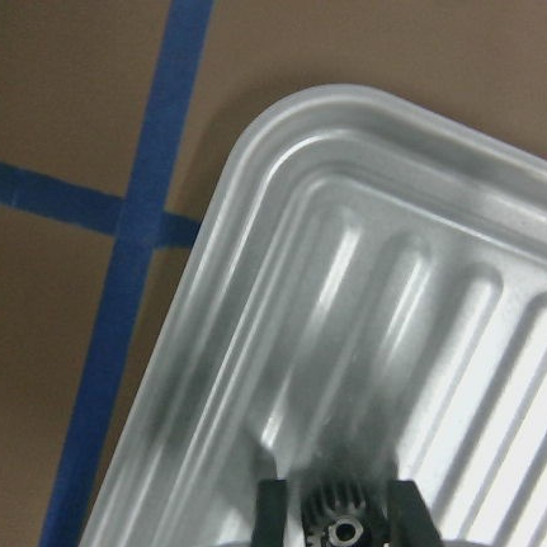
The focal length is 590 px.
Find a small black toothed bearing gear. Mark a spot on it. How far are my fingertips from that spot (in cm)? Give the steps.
Where the fingertips would meet: at (336, 517), depth ~ 16.0 cm
Small black toothed bearing gear: at (345, 527), depth ~ 15.2 cm
Forward = object depth - fingertip depth = 15.2 - 16.0 = -0.8 cm
Right of the fingertips ~ 0.2 cm
Down from the fingertips ~ 0.0 cm
Total distance = sqrt(forward**2 + right**2 + down**2) = sqrt((-0.8)**2 + 0.2**2 + 0.0**2) = 0.8 cm
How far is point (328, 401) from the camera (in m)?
0.15
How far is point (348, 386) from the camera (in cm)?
15.5
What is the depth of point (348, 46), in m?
0.14
